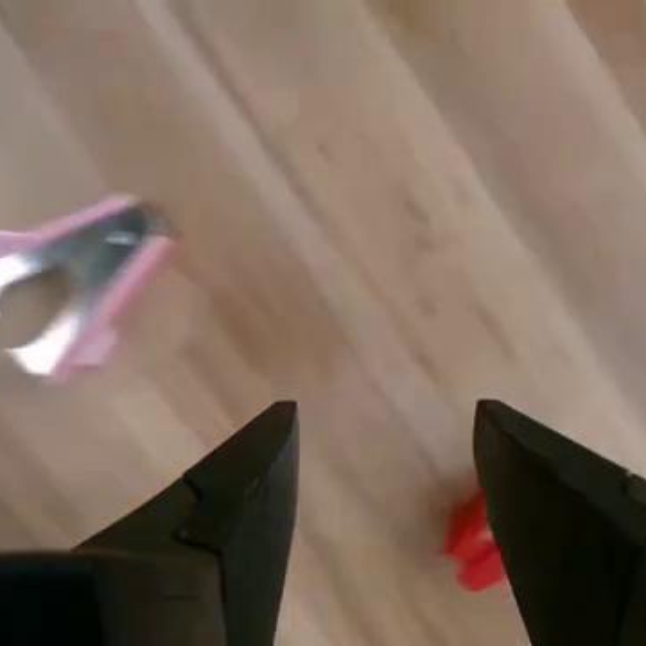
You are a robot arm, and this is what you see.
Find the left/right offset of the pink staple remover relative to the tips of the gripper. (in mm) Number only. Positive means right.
-83
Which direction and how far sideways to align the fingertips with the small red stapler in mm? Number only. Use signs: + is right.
30
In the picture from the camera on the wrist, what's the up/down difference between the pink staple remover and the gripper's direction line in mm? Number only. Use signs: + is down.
-12
